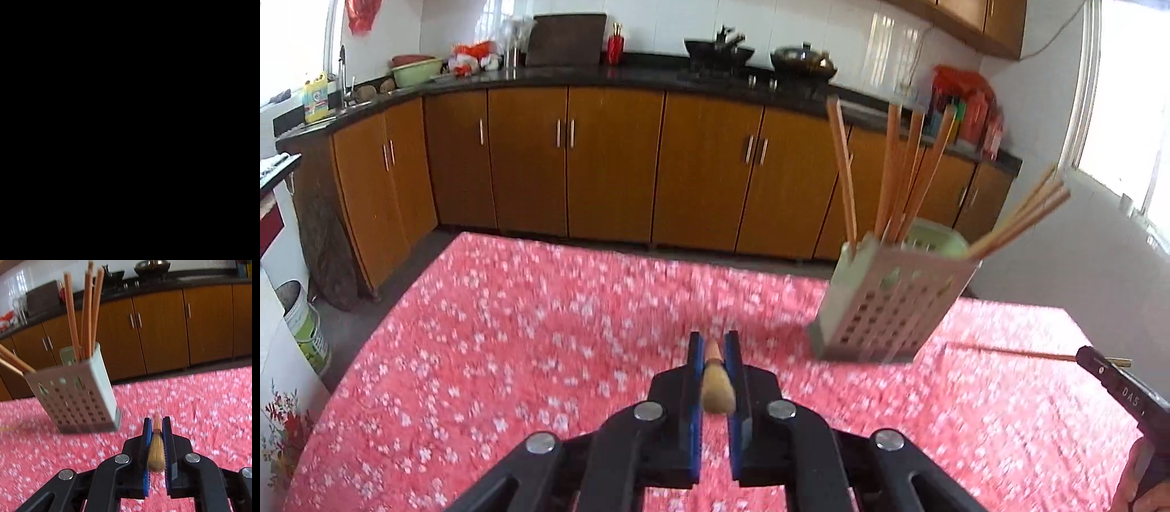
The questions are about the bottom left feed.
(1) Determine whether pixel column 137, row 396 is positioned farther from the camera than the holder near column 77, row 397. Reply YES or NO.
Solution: YES
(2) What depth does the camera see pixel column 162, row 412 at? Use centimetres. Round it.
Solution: about 33 cm
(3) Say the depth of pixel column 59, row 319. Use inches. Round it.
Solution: about 52 in
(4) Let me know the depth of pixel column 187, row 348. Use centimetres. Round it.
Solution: about 144 cm
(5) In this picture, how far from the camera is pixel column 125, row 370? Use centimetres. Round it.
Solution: about 158 cm
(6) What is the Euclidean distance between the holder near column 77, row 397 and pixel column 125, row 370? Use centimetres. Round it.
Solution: about 131 cm
